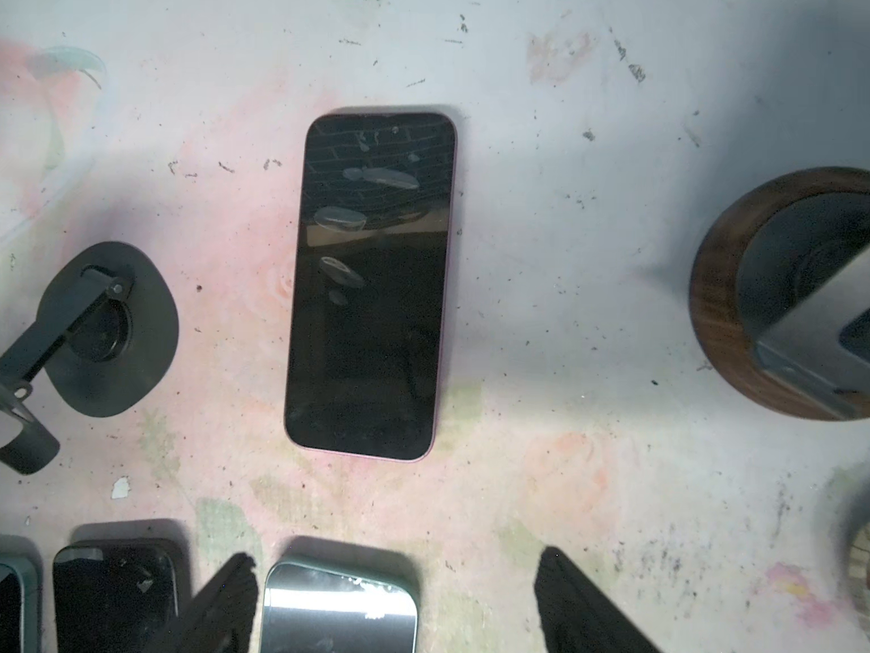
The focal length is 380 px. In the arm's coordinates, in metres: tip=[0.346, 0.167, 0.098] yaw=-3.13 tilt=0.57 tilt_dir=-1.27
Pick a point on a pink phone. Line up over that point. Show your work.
Pink phone: pixel (370, 284)
Where the gripper would land: (418, 481)
Gap right in the picture ≈ -0.020 m
Gap up in the picture ≈ 0.084 m
Picture right, in the arm's axes = (cos(yaw), sin(yaw)) = (cos(-3.13), sin(-3.13)) = (-1.000, -0.012)
Picture up, in the arm's axes = (-sin(yaw), cos(yaw)) = (0.012, -1.000)
Move = gap right × picture right + gap up × picture up = -0.020 × (-1.000, -0.012) + 0.084 × (0.012, -1.000) = (0.021, -0.084) m
New position = tip + move = (0.346, 0.167) + (0.021, -0.084) = (0.367, 0.083) m
Length of the move = √(0.021² + (-0.084)²) = 0.087 m
Lined up before the move (within 0.02 m)? 0.087 ≥ 0.02, so no
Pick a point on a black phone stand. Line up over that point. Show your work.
Black phone stand: pixel (96, 336)
Where the gripper would land: (418, 481)
Gap right in the picture ≈ -0.167 m
Gap up in the picture ≈ 0.066 m
Picture right, in the arm's axes = (cos(yaw), sin(yaw)) = (cos(-3.13), sin(-3.13)) = (-1.000, -0.012)
Picture up, in the arm's axes = (-sin(yaw), cos(yaw)) = (0.012, -1.000)
Move = gap right × picture right + gap up × picture up = -0.167 × (-1.000, -0.012) + 0.066 × (0.012, -1.000) = (0.168, -0.064) m
New position = tip + move = (0.346, 0.167) + (0.168, -0.064) = (0.514, 0.103) m
Length of the move = √(0.168² + (-0.064)²) = 0.180 m
Lined up before the move (within 0.02 m)? 0.180 ≥ 0.02, so no
